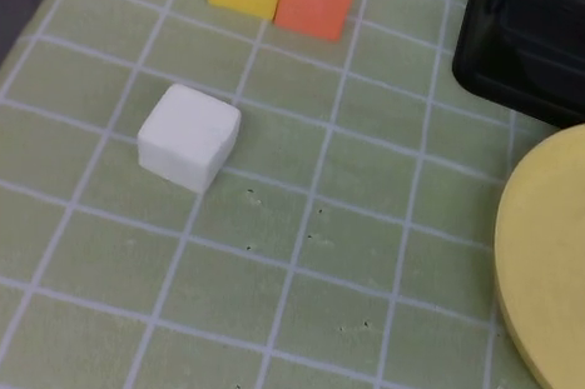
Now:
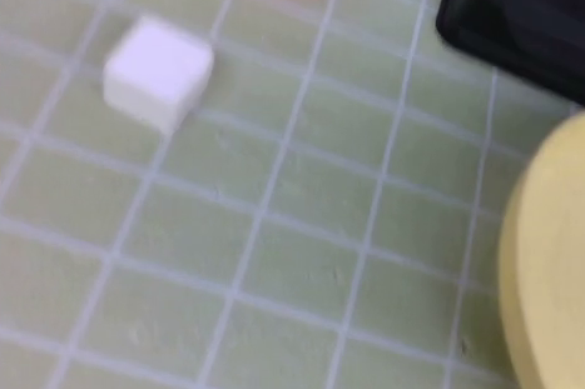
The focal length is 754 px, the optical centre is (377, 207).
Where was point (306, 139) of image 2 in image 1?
[332, 191]
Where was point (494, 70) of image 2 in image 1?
[511, 111]
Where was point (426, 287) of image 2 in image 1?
[456, 333]
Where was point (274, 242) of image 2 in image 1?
[307, 296]
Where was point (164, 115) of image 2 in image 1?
[196, 176]
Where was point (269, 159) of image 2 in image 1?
[298, 213]
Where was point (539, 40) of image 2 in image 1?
[555, 80]
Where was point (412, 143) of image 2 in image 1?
[436, 189]
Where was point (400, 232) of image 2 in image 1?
[428, 279]
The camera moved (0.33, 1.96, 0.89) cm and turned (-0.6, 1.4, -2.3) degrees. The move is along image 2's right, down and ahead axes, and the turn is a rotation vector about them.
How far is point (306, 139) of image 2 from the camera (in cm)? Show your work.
Same point in image 1: (332, 191)
Lens distortion: small
With the camera's turn undone = (332, 191) rotated by (0.6, -1.4, 2.3) degrees = (314, 181)
Disparity in y = 181 - 139 = 42 px
Pixels from centre = 181 - 207 = -26 px
Depth = (focal length · move down - pixels from centre · move ahead) / disparity = (754 · 1.96 - (-26) · 0.89) / 42 = (1477.84 - (-23.14)) / 42 = 1500.98 / 42 = 35.7 cm
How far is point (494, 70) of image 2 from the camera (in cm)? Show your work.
Same point in image 1: (511, 111)
Lens distortion: small
With the camera's turn undone = (511, 111) rotated by (0.6, -1.4, 2.3) degrees = (496, 108)
Disparity in y = 108 - 70 = 38 px
Pixels from centre = 108 - 207 = -99 px
Depth = (focal length · move down - pixels from centre · move ahead) / disparity = (754 · 1.96 - (-99) · 0.89) / 38 = (1477.84 - (-88.11)) / 38 = 1565.95 / 38 = 41.2 cm
